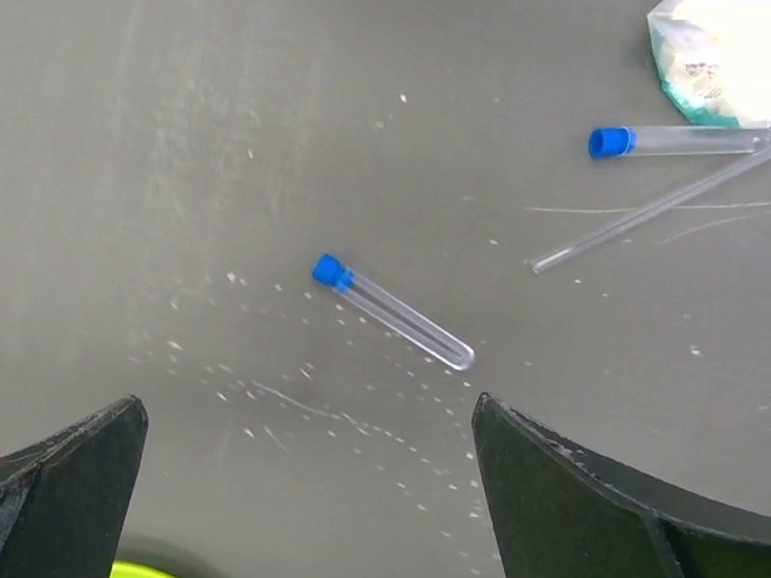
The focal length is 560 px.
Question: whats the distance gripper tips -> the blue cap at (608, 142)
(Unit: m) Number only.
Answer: 0.201

